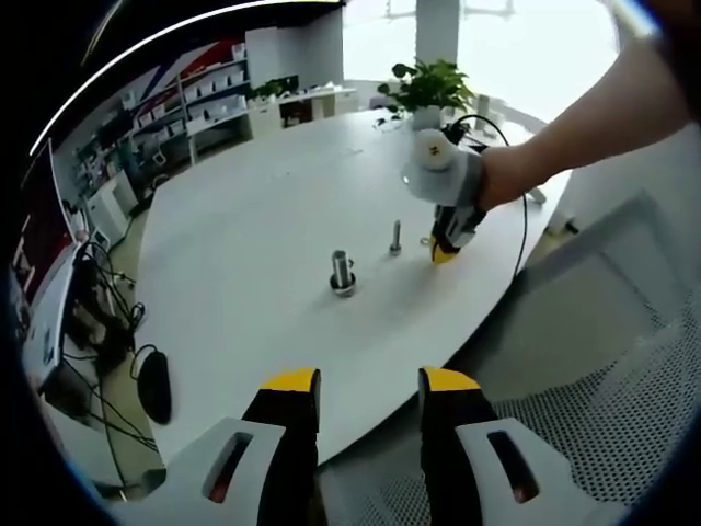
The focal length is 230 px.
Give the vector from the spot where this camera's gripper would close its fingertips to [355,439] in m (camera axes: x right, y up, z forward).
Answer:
(-0.008, -0.131, 0.073)

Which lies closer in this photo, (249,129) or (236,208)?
(236,208)

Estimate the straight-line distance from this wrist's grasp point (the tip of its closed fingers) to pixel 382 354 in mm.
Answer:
152

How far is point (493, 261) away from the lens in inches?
14.16

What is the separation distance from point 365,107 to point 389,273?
4.193 metres

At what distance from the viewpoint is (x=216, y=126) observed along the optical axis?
3.492m

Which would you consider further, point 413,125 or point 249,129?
point 249,129

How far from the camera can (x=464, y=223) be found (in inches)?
10.05

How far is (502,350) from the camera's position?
0.830ft

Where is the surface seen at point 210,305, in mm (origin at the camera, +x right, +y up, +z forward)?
(-247, -59, 311)

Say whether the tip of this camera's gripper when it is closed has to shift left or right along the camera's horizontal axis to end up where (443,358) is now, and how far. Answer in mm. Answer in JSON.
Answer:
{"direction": "right", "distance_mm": 97}

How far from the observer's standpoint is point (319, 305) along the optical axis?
1.024 ft

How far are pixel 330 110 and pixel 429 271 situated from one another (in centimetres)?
348.6

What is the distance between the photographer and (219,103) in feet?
10.847

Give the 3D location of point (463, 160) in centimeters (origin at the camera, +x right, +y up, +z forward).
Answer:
(9.8, 10.6, 19.7)

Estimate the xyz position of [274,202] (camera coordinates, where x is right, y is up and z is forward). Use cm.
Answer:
(-21.0, 15.3, 49.5)

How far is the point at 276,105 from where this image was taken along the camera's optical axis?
226.7 cm

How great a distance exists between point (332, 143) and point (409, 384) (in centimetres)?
80.9

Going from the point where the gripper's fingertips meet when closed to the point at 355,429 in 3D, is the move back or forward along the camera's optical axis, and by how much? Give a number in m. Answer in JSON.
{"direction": "forward", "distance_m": 0.081}

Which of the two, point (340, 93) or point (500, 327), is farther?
point (340, 93)

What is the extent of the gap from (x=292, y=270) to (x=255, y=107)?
3090 millimetres

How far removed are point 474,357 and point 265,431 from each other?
0.883 feet

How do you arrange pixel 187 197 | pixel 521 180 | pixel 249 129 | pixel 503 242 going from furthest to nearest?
pixel 249 129, pixel 187 197, pixel 503 242, pixel 521 180

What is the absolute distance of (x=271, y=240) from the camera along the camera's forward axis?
0.405 metres

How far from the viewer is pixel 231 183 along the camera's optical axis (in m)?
0.594

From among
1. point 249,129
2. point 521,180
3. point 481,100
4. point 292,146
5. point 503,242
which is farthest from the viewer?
point 249,129

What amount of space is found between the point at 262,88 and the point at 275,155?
3.055 meters
